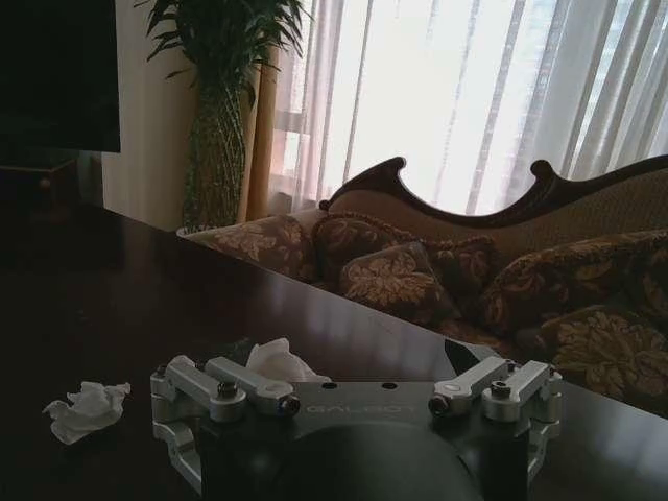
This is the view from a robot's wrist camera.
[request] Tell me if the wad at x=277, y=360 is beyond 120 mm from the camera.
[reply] Yes.
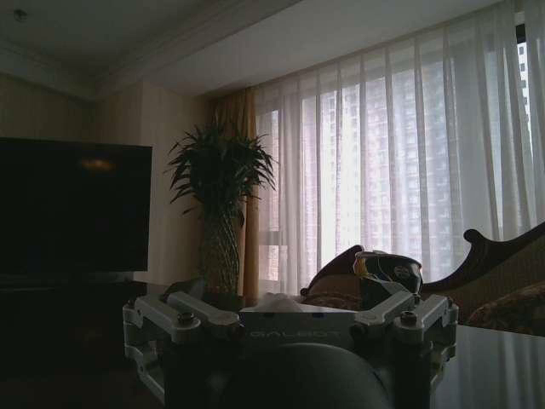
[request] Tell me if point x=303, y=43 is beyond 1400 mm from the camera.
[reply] Yes.
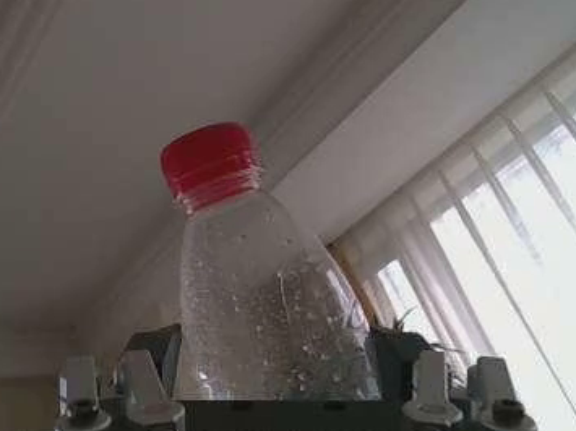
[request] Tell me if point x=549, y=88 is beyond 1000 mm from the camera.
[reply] Yes.
